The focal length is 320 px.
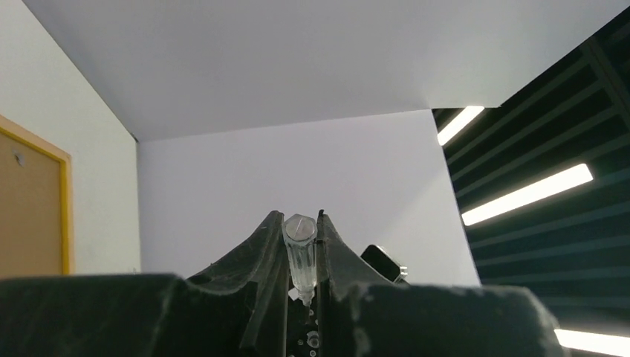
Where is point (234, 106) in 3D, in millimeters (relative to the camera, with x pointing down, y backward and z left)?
(-203, -862, 212)

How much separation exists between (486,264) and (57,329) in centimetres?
387.9

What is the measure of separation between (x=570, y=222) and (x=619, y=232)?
11.97 inches

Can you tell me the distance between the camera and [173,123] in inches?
34.72

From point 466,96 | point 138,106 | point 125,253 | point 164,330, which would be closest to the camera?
point 164,330

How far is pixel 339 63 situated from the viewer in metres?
0.78

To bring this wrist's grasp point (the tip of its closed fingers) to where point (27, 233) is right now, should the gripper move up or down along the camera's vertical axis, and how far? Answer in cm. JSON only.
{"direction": "down", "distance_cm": 4.5}

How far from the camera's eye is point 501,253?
3128mm

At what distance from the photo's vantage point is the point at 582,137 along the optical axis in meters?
2.26

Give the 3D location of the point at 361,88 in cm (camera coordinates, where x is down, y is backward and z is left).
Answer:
(-25.9, -89.0, -13.3)

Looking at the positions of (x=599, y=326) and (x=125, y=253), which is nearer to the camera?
(x=125, y=253)

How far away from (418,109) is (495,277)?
2.93 metres

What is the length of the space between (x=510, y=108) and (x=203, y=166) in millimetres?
2817

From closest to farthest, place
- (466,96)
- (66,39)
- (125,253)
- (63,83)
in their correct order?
(63,83)
(66,39)
(125,253)
(466,96)

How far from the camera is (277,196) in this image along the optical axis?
915 mm

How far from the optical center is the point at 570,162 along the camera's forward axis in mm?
2368

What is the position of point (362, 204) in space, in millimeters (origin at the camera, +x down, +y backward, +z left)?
(63, -939, -143)

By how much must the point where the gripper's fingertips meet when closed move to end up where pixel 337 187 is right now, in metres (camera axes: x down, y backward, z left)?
(-0.002, -0.799, -0.077)

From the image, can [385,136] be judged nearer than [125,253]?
No

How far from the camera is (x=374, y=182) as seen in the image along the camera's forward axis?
96.9 cm

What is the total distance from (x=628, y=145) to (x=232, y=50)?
2564 millimetres

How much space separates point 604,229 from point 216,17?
2858 millimetres

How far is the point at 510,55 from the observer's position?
846 mm

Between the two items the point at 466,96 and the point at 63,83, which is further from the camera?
the point at 466,96

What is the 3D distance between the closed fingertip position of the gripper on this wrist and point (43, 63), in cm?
57.0

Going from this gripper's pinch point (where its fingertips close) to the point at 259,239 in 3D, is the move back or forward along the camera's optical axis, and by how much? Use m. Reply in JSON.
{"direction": "back", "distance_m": 0.044}

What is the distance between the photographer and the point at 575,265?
2.48m
